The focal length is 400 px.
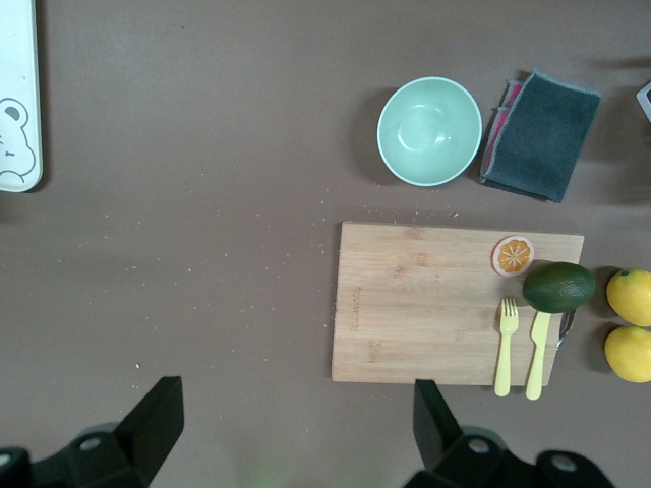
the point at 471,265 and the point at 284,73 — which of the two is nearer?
the point at 284,73

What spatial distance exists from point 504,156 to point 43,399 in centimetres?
73.7

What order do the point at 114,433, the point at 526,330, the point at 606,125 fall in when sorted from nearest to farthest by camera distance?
the point at 114,433
the point at 606,125
the point at 526,330

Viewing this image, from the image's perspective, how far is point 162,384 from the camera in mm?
141

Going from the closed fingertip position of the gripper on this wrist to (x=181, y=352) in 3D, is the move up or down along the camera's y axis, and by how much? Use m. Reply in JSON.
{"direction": "down", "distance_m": 0.095}

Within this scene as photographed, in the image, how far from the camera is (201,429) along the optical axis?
607mm

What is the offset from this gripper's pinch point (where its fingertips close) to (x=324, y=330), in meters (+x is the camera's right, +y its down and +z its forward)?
(0.007, 0.063, 0.402)

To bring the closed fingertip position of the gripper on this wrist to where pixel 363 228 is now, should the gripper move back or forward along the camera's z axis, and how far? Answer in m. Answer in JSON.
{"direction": "forward", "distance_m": 0.351}

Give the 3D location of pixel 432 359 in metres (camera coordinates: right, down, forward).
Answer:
(0.153, 0.165, 0.570)

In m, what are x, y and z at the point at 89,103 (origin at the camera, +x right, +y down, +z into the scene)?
(-0.290, -0.174, 0.474)

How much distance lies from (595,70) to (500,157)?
6.17 inches

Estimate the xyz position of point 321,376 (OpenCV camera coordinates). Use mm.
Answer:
(-8, 196, 587)

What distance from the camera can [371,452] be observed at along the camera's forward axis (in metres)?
0.628

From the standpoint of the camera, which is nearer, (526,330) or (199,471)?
(526,330)

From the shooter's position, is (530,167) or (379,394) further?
(379,394)

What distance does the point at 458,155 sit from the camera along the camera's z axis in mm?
464

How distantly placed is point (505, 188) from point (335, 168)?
0.737 feet

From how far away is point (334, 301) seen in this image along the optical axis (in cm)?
55.4

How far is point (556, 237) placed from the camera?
1.726 feet

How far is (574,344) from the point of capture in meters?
0.584

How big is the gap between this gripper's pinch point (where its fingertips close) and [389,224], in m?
0.380

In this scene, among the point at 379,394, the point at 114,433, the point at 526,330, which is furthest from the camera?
the point at 379,394

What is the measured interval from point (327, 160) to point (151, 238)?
255 millimetres

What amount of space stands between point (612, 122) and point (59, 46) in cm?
68.4

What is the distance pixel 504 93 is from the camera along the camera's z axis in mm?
485

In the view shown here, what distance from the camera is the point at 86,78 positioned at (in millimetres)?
466

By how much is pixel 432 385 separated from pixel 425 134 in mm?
396
